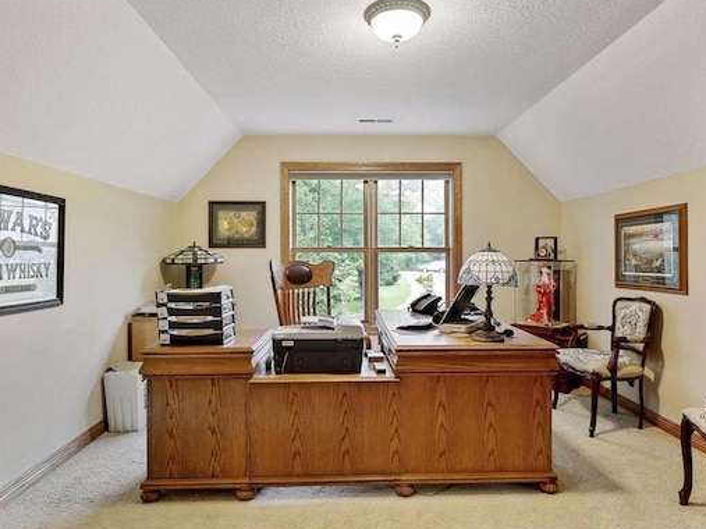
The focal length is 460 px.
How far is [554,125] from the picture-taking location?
380 cm

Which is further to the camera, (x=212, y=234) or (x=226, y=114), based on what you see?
(x=212, y=234)

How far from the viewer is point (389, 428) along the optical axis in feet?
7.83

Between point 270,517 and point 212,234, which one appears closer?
point 270,517

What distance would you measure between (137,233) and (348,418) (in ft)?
8.52

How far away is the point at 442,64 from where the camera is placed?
295 centimetres

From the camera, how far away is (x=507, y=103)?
3.73m

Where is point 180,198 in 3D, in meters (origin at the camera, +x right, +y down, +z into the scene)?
(-1.78, -0.68, 4.69)

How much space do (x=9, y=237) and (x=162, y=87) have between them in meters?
1.32

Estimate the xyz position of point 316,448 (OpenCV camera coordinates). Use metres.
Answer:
(-0.19, 0.96, 2.38)

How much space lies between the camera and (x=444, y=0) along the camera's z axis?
7.19 feet

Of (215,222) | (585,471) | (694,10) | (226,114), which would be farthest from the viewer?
(215,222)

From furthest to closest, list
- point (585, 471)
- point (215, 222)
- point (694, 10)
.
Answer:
point (215, 222) > point (585, 471) > point (694, 10)

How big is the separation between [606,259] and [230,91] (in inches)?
138

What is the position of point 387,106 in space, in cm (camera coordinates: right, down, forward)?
(29, -132, 377)

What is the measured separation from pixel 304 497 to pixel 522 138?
12.0 feet

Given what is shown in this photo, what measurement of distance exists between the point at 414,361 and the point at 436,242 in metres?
2.82

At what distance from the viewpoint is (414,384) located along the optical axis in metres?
2.38

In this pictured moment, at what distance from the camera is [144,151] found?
3.46m

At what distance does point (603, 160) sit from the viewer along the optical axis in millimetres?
3704

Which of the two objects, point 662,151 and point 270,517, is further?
point 662,151

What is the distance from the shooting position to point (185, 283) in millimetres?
4665

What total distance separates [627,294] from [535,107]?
1.74 m
